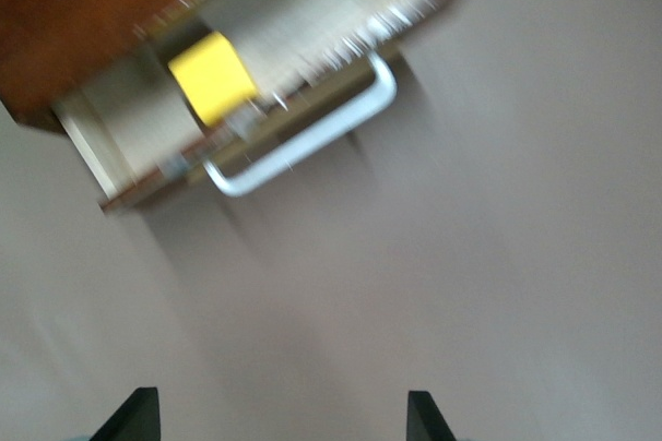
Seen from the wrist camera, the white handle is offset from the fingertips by 6 centimeters to the right.
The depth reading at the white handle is 34 centimeters.
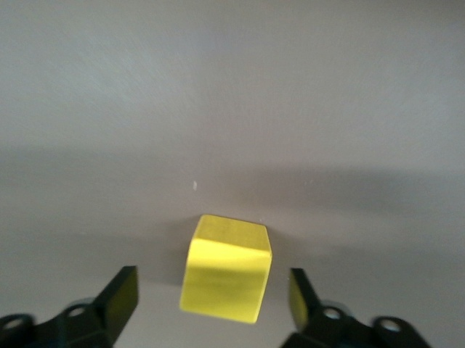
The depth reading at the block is 17 centimeters.
